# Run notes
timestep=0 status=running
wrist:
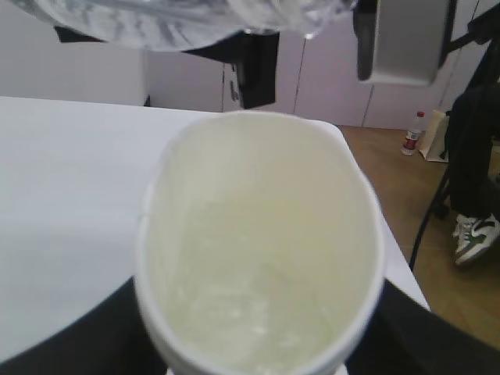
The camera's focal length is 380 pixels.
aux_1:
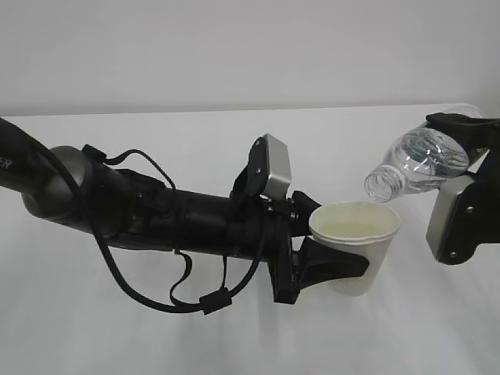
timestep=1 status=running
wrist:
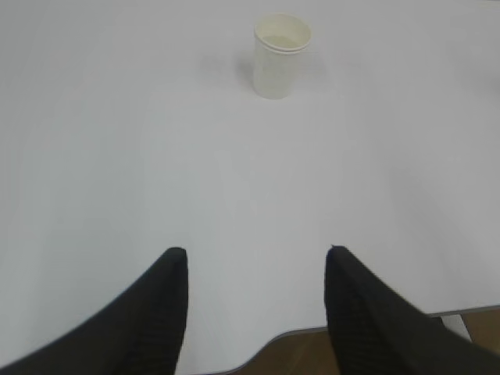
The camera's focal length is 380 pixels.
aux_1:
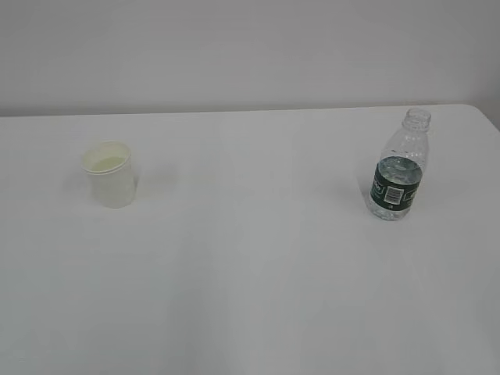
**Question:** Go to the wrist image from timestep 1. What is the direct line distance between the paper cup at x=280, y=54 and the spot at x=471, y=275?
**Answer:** Estimated: 0.31 m.

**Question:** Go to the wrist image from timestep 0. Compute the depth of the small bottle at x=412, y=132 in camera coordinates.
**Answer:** 2.18 m or so.

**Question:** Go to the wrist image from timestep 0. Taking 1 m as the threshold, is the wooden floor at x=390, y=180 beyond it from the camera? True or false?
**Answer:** True

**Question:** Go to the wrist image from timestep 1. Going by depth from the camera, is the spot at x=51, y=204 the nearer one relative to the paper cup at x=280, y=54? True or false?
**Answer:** True

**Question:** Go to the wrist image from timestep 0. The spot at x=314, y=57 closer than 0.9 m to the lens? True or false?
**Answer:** False

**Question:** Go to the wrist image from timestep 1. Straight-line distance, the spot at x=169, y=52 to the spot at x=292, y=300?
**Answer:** I get 0.37 m.

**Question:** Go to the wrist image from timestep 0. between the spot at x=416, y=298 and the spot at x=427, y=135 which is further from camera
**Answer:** Probably the spot at x=427, y=135.

